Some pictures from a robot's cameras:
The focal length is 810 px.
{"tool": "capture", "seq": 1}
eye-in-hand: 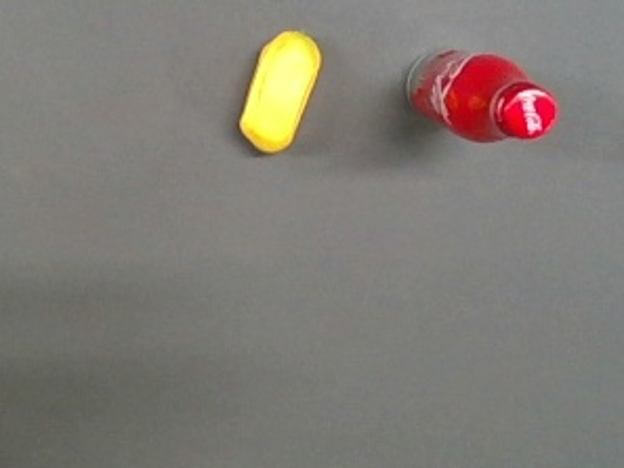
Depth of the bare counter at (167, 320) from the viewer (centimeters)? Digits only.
60.5
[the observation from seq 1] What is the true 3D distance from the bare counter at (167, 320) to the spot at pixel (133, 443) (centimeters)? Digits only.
10.7
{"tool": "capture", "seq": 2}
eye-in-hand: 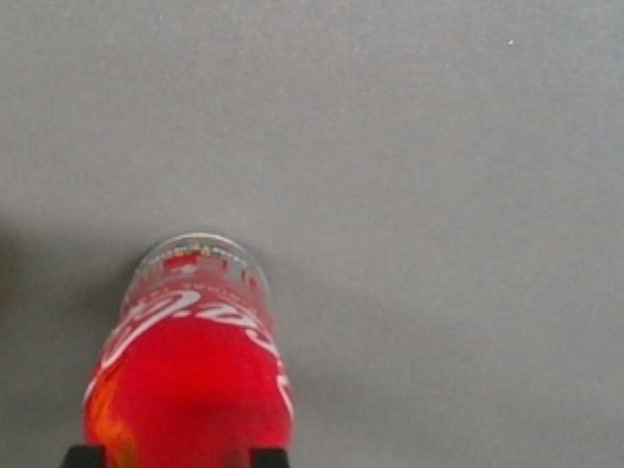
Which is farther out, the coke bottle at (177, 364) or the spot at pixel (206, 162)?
spot at pixel (206, 162)
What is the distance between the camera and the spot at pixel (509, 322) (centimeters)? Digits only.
31.3
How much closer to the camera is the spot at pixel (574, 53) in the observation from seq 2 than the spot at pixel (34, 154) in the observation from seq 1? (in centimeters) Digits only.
26.9
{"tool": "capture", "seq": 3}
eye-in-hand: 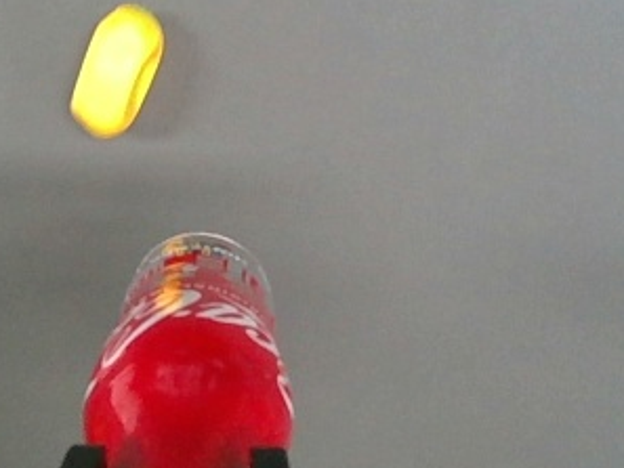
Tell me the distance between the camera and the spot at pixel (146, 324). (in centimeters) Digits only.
19.1
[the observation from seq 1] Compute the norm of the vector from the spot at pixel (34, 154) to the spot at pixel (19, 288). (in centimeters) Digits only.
10.3
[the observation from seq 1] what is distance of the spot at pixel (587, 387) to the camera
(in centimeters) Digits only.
65.1
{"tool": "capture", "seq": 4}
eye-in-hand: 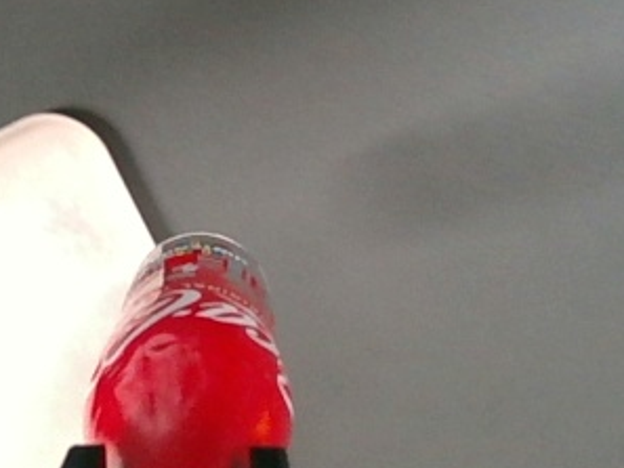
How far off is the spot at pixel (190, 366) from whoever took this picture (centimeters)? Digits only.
16.9
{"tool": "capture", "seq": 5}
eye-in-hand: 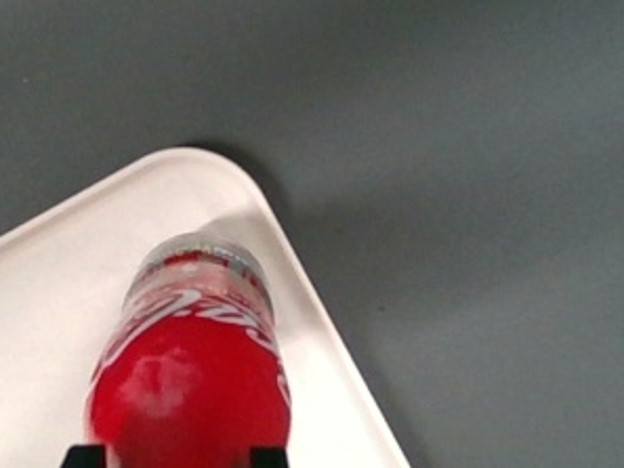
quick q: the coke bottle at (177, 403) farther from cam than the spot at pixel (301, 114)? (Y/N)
N.
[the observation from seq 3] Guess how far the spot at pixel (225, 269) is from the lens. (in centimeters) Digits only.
24.3
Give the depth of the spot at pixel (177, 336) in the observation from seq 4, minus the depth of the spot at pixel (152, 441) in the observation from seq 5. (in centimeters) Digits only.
3.0
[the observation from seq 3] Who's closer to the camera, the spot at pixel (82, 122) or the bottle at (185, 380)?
bottle at (185, 380)
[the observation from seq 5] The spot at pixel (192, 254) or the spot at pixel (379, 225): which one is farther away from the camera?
spot at pixel (379, 225)
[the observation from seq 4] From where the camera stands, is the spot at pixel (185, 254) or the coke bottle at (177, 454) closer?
coke bottle at (177, 454)
